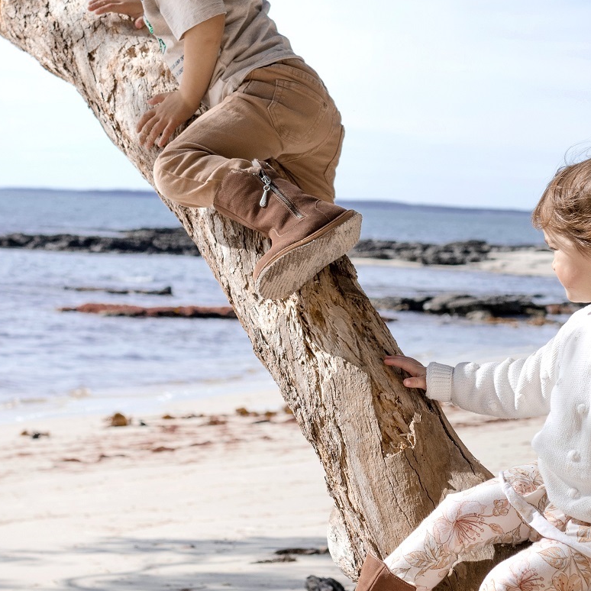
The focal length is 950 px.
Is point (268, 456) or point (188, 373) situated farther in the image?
point (188, 373)

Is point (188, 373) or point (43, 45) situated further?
point (188, 373)

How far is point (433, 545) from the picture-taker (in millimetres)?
2088

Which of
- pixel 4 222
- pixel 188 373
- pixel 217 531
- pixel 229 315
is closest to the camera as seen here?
pixel 217 531

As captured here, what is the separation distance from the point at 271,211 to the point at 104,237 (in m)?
40.7

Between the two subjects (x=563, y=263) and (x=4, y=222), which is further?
(x=4, y=222)

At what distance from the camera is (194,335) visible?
53.3 feet

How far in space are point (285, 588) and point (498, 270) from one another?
32.7 m

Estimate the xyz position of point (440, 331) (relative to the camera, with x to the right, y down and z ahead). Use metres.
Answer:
(2.76, 0.67, 18.03)

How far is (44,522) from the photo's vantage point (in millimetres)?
6085

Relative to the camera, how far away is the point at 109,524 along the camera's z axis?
600 cm

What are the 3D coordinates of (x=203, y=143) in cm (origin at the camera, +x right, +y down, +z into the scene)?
(-24, -40, 249)

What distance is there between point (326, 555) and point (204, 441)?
11.6 ft

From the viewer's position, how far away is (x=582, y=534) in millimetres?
2038

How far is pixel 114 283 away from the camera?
26170 mm

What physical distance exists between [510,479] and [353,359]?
1.51ft

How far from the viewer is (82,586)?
4786 mm

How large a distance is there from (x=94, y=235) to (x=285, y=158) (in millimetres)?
46345

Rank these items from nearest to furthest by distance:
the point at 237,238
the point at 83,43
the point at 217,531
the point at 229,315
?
the point at 237,238, the point at 83,43, the point at 217,531, the point at 229,315

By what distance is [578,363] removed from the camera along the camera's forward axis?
2090mm

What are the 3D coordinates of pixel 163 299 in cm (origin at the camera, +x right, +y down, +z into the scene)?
(-303, 9, 2193)

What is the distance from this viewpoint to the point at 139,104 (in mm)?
2807

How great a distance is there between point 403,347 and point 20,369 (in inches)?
237
